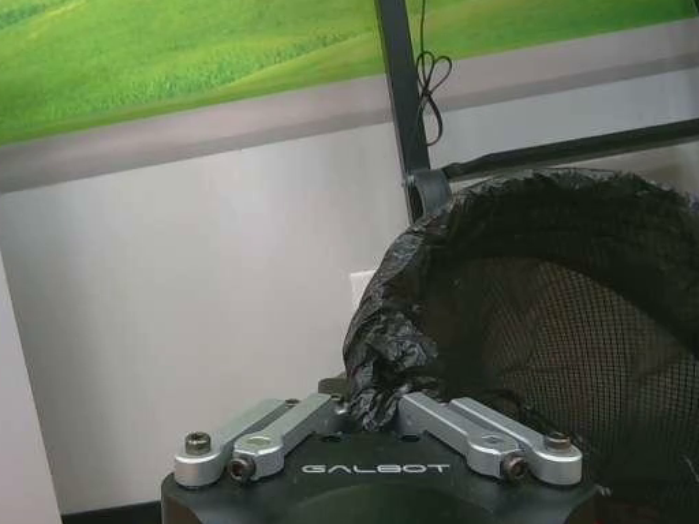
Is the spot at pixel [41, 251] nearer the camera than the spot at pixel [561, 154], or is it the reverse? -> Comparing how far the spot at pixel [41, 251] and the spot at pixel [561, 154] are from the camera, the nearer is the spot at pixel [561, 154].
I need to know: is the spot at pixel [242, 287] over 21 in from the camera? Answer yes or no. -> Yes.
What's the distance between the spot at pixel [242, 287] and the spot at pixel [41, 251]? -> A straight line from the spot at pixel [242, 287] to the spot at pixel [41, 251] would be 14.8 in long.
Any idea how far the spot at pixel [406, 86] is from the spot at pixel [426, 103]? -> The distance separating the spot at pixel [406, 86] and the spot at pixel [426, 103] is roughly 5.7 in.
